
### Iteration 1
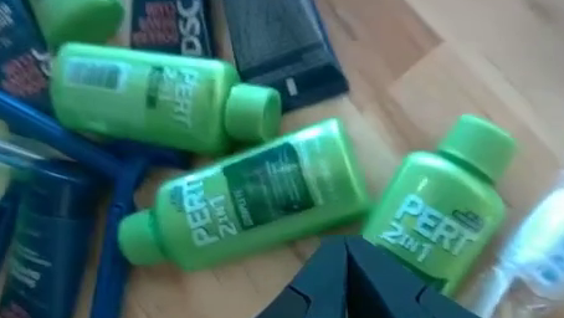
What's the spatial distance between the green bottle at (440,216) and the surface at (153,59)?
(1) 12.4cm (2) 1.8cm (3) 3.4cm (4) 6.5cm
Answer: 1
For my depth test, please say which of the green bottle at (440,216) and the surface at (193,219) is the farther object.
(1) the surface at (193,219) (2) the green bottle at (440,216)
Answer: 1

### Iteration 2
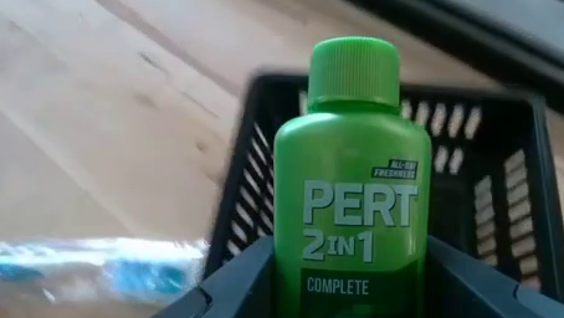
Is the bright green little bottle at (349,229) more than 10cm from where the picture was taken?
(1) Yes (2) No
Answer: 2
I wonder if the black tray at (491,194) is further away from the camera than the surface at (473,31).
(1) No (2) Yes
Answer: 1
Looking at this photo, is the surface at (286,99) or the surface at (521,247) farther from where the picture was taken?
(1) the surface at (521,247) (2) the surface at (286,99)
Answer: 2

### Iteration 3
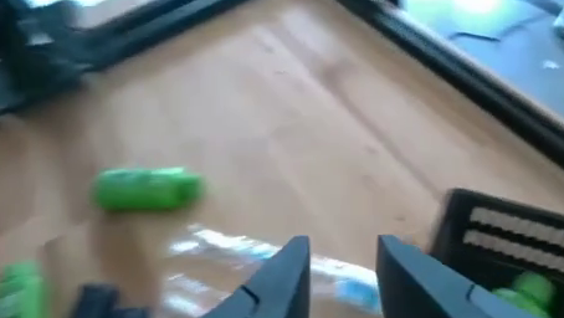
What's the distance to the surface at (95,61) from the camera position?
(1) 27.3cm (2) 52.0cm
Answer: 2
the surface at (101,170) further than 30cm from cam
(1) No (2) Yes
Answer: 2
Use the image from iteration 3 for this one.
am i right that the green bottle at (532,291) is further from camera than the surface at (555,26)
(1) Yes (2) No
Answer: 2
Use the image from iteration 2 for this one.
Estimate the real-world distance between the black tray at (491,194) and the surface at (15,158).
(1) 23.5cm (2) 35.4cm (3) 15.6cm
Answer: 1
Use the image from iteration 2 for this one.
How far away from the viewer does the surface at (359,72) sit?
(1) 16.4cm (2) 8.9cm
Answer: 2
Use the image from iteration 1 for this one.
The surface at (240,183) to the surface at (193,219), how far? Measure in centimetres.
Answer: 2.3cm.
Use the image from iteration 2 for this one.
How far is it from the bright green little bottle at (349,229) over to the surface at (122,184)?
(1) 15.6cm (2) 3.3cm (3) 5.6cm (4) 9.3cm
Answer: 1
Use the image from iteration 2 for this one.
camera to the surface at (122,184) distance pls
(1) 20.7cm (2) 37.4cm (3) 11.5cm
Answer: 1
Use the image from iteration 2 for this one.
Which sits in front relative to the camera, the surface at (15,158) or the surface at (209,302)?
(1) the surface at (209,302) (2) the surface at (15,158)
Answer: 1
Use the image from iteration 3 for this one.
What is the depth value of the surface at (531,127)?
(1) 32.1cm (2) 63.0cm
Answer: 1
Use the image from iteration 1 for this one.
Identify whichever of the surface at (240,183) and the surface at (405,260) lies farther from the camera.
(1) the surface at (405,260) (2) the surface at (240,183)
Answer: 2
